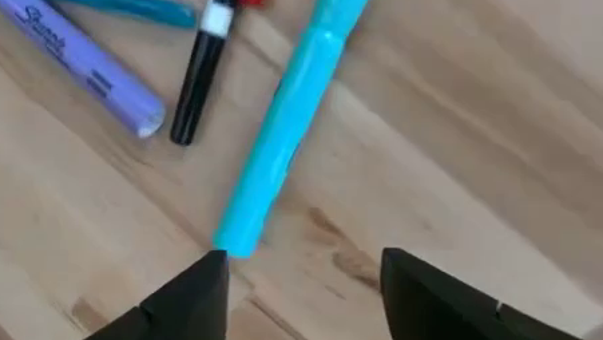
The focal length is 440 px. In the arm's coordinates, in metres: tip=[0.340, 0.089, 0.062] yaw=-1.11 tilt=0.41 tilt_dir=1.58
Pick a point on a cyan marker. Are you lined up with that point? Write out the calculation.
Cyan marker: at (292, 119)
Spot straight below the gripper: (361, 208)
Offset right in the image ≈ -0.024 m
Offset up in the image ≈ 0.035 m
Image right, in the arm's axes = (cos(yaw), sin(yaw)) = (cos(-1.11), sin(-1.11)) = (0.445, -0.896)
Image up, in the arm's axes = (-sin(yaw), cos(yaw)) = (0.896, 0.445)
Move = offset right * image right + offset up * image up = -0.024 * (0.445, -0.896) + 0.035 * (0.896, 0.445) = (0.021, 0.037) m
Target = tip + move = (0.340, 0.089) + (0.021, 0.037) = (0.361, 0.126) m
Distance to move = sqrt(0.021^2 + 0.037^2) = 0.043 m
Lined up (within 0.02 m)? 0.043 >= 0.02, so no
